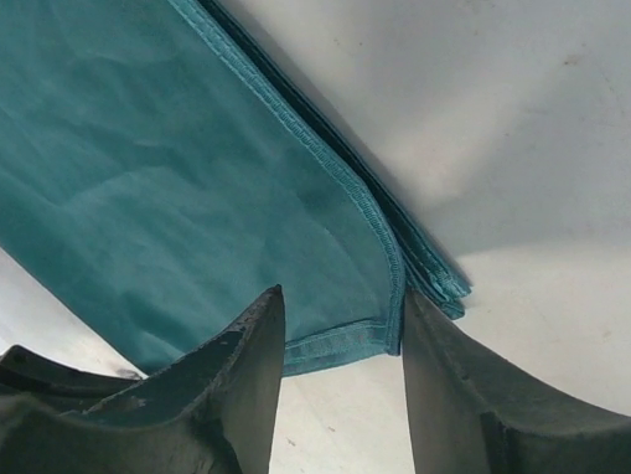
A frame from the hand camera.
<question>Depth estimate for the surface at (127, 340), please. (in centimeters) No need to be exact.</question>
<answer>33</answer>
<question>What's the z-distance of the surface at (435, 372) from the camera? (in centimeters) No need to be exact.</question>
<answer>9</answer>
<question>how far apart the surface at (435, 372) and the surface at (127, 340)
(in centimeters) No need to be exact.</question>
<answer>28</answer>
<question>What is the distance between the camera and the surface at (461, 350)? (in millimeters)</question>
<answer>97</answer>
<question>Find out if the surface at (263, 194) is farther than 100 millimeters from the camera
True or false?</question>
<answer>True</answer>
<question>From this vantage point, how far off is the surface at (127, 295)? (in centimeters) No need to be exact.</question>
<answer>31</answer>
